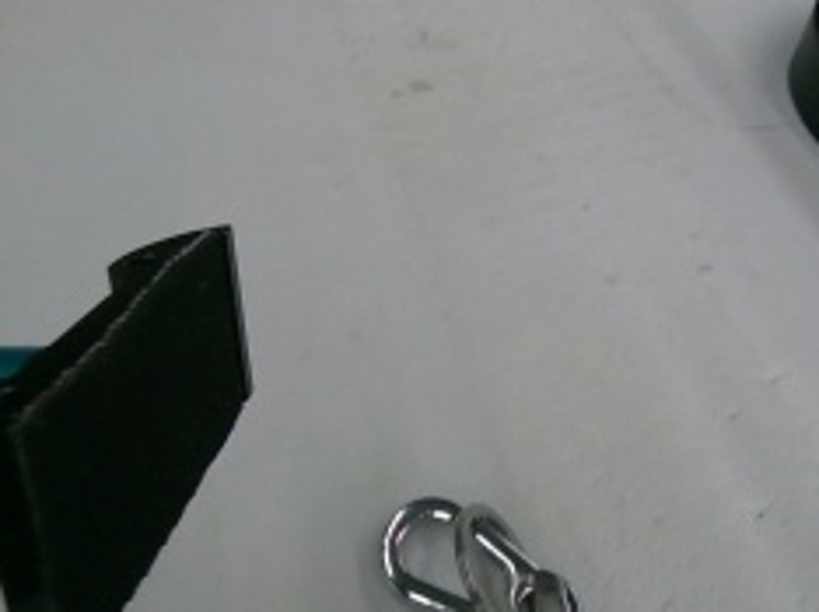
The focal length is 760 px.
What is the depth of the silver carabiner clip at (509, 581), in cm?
17.3
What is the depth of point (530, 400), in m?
0.209
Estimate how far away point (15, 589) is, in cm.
5.8
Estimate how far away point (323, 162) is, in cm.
26.2
